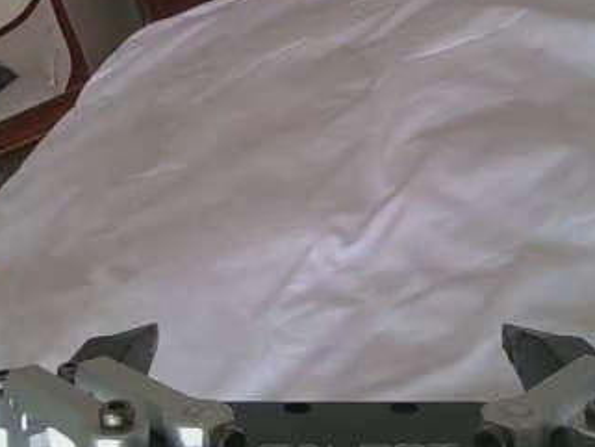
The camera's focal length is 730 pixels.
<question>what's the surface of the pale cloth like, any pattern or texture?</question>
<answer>Plain, with wrinkles and creases</answer>
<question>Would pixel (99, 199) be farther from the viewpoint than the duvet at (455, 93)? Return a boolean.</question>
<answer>true</answer>
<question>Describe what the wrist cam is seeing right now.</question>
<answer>A big, pale, rumpled sheet of fabric fills most of the view, with the gripper's two fingers at the bottom edge and some reddish-brown wood at the top left.</answer>
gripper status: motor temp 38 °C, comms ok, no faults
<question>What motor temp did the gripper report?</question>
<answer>The gripper reported a motor temp of 38 °C.</answer>
